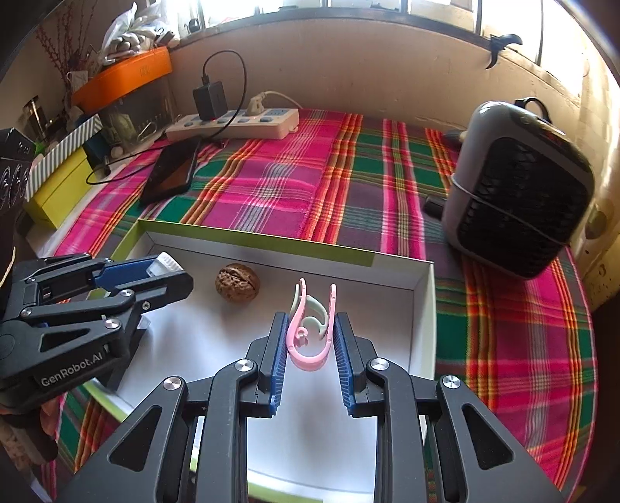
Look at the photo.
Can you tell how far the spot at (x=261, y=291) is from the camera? The camera is 16.7 cm from the spot at (x=261, y=291).
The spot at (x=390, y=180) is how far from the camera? Somewhere near 24.4 cm.
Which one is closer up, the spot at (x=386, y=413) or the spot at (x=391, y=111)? The spot at (x=386, y=413) is in front.
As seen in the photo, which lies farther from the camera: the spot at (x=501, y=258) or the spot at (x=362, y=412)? Probably the spot at (x=501, y=258).
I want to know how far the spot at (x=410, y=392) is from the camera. 6.2 cm from the camera.
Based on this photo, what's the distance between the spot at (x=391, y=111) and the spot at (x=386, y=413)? I'd say 47.2 cm.
